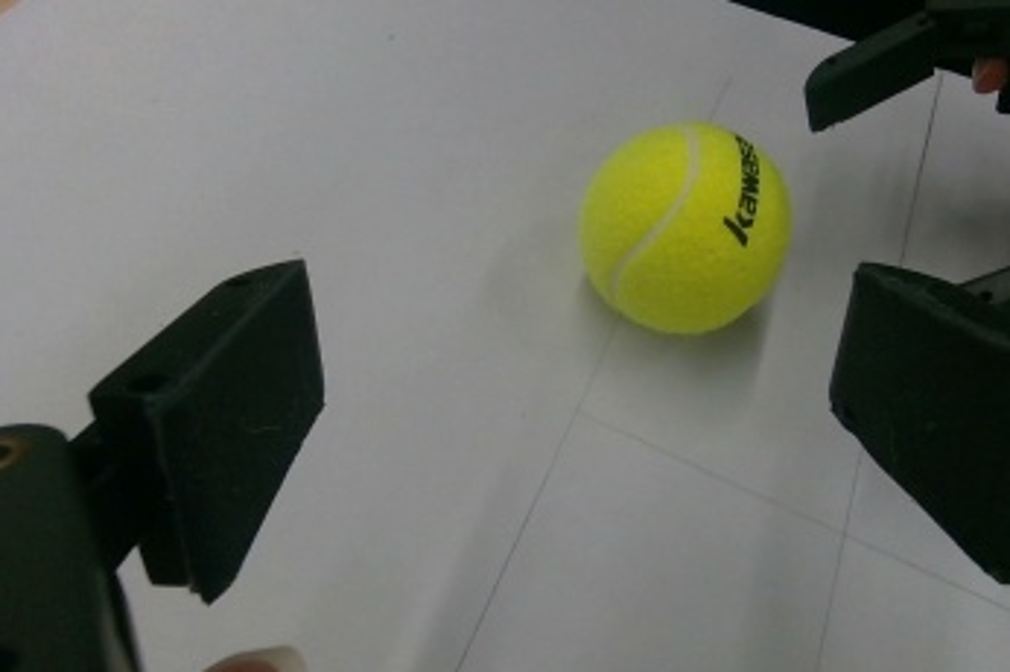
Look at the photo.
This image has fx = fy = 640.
For the tennis ball, is its width over 12 cm? Reply YES or NO.
NO
